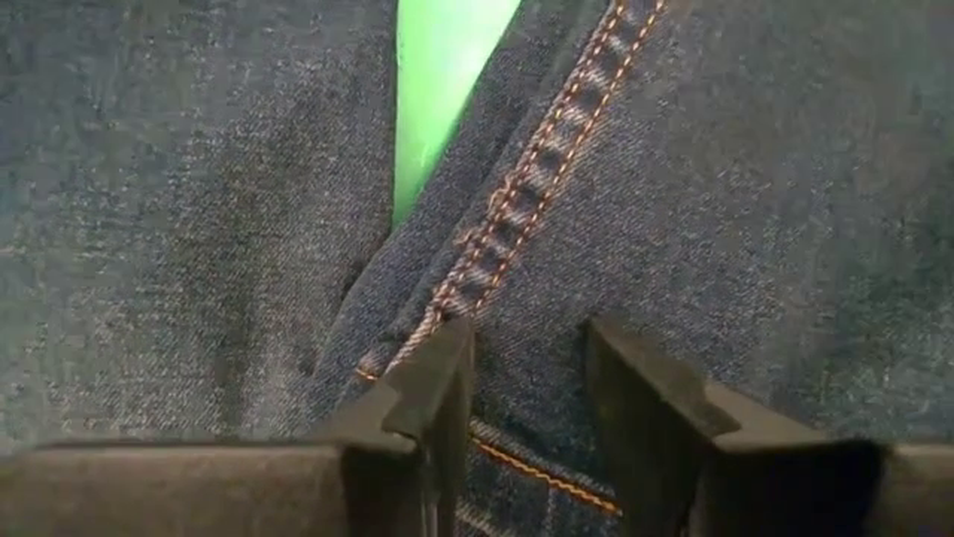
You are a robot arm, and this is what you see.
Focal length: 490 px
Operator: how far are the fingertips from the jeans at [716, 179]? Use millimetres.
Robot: 69 mm
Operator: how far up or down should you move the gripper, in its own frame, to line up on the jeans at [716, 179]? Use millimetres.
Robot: up 33 mm
